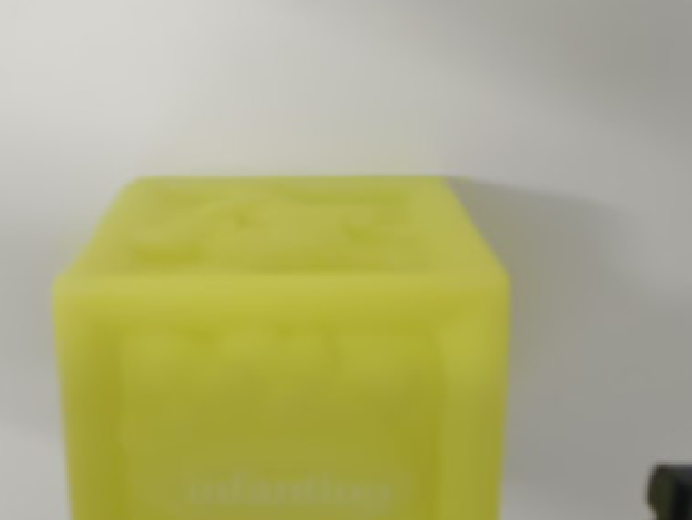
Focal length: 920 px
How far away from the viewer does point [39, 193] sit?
150mm

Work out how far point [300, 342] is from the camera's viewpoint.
110mm

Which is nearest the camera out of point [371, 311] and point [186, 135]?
Point [371, 311]

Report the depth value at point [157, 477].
114mm

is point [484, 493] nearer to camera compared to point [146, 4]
Yep

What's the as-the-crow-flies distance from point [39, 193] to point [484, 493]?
86mm

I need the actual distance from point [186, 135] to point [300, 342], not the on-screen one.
54mm

